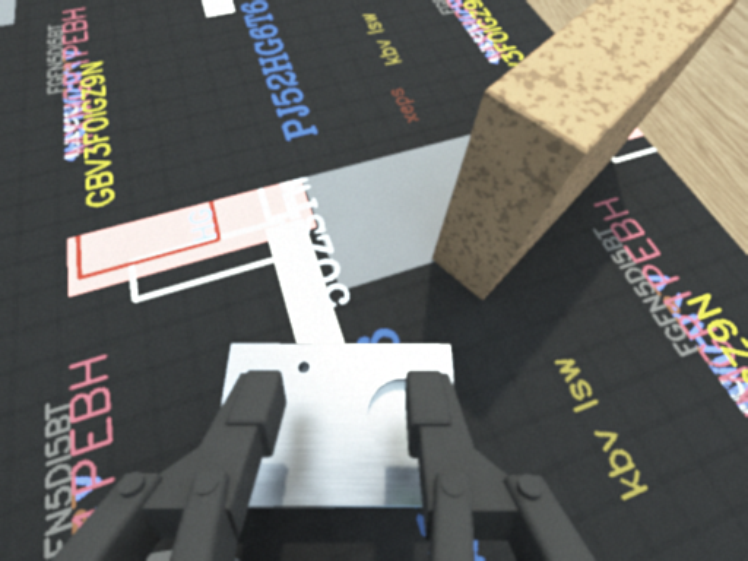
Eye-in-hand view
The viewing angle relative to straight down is 26 deg.
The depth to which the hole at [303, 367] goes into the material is 9 millimetres.
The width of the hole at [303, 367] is 5 millimetres.
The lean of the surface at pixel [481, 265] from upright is 0 deg.
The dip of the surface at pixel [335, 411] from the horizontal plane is 0 deg.
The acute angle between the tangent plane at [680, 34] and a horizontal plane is 0 deg.
